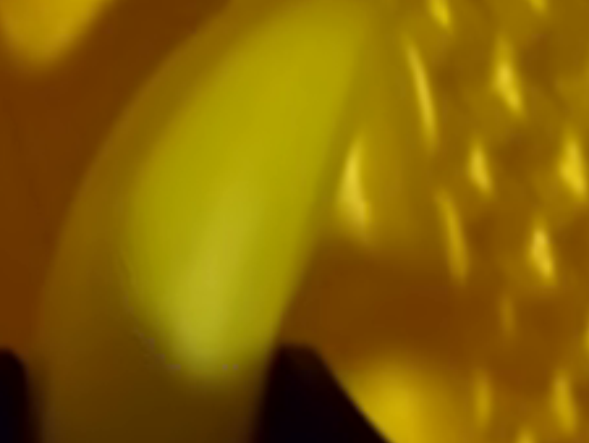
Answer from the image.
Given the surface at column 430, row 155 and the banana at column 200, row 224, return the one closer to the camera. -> the banana at column 200, row 224
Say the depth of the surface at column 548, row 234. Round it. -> around 17cm
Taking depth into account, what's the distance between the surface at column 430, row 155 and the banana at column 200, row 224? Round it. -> around 7cm
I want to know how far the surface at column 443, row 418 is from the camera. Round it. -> around 20cm
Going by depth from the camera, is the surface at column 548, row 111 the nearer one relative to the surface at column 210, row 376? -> no
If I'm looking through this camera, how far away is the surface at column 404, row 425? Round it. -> around 20cm
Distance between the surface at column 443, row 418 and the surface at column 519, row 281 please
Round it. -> around 4cm
